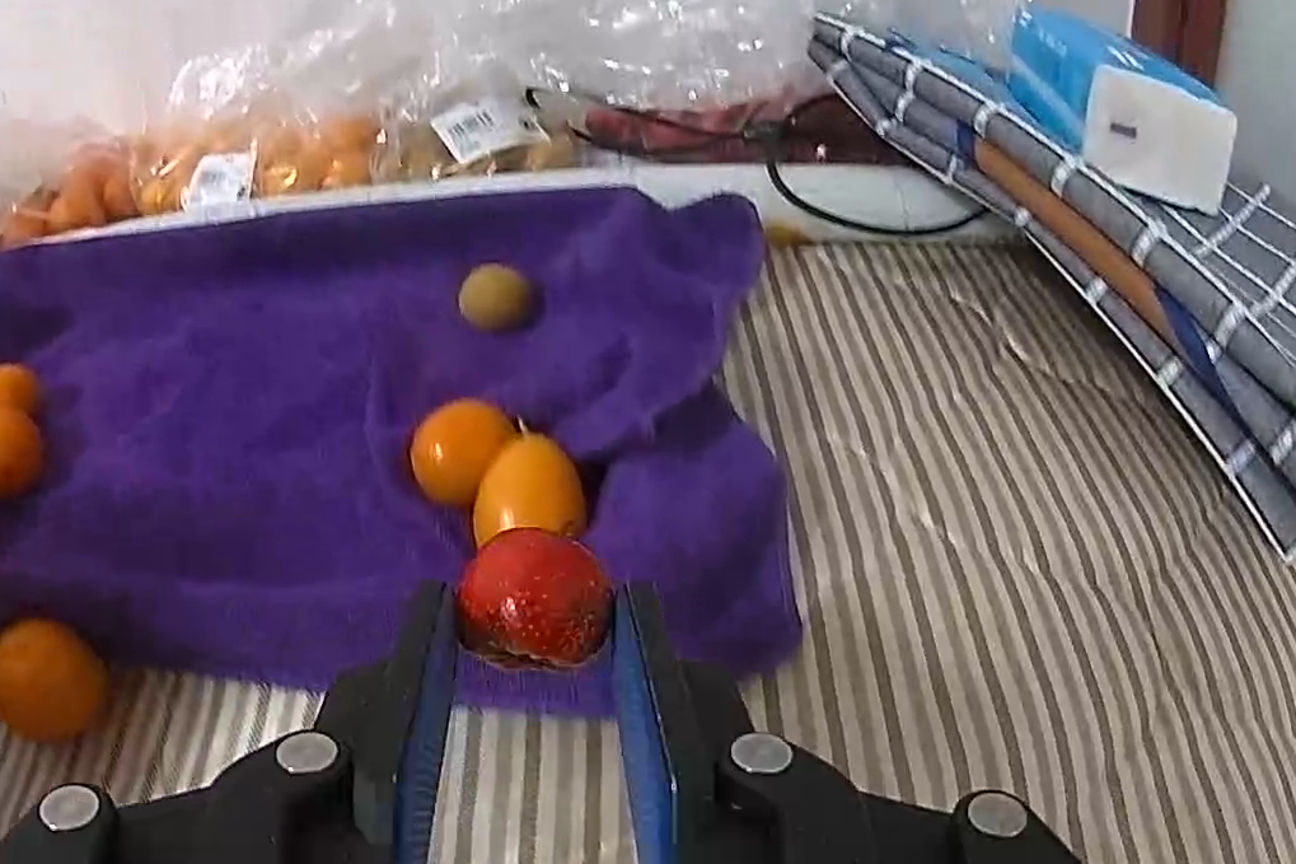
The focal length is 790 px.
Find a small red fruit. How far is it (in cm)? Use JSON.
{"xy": [534, 594], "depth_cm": 11.2}
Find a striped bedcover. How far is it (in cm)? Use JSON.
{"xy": [1043, 606], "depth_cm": 19.3}
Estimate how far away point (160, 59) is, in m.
0.461
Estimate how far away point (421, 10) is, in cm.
41.5
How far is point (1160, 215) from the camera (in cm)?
27.7
